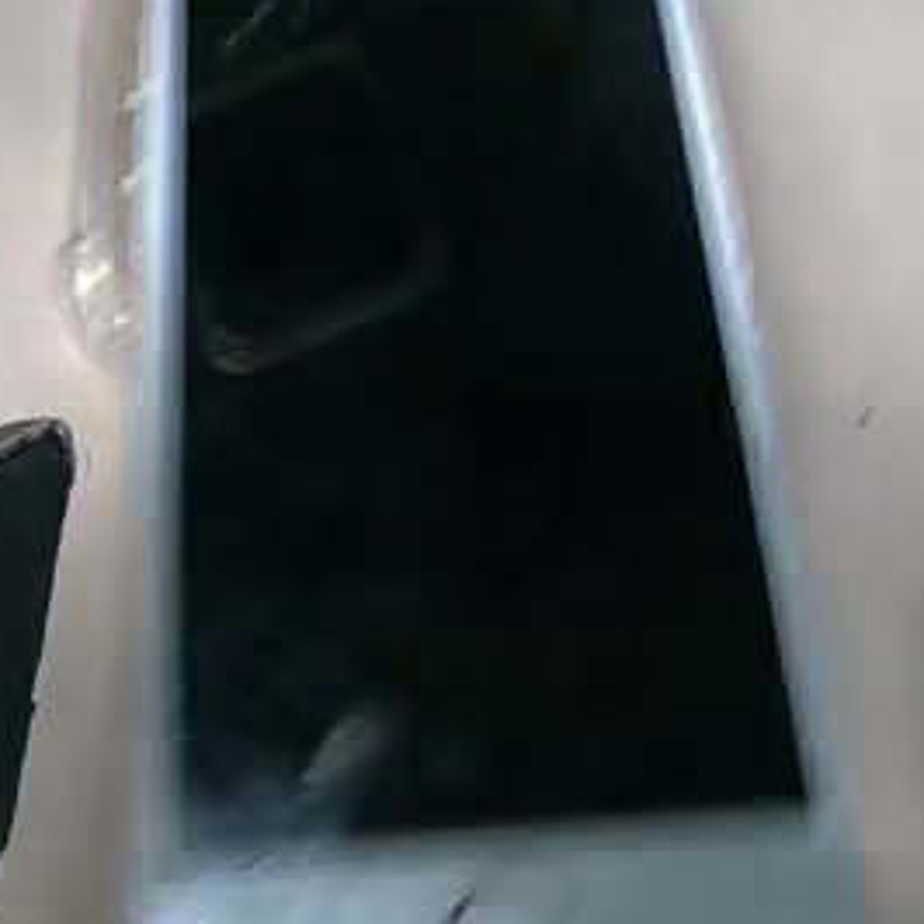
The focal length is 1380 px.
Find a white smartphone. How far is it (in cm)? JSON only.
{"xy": [501, 835], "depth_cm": 10.0}
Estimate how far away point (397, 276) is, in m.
0.121
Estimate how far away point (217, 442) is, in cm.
11.2
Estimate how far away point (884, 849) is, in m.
0.115
